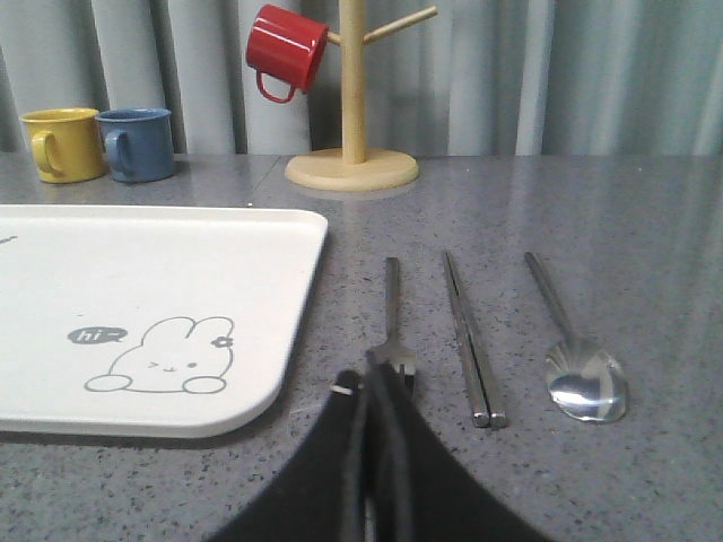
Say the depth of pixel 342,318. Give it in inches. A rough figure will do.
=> About 13 in.
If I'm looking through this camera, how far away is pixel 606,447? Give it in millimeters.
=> About 230 mm.
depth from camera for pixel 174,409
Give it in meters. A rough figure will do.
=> About 0.25 m.
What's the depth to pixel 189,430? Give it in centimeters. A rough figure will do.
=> About 23 cm.
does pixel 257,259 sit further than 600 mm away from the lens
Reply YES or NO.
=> NO.
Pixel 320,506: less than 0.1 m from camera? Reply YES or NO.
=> YES.
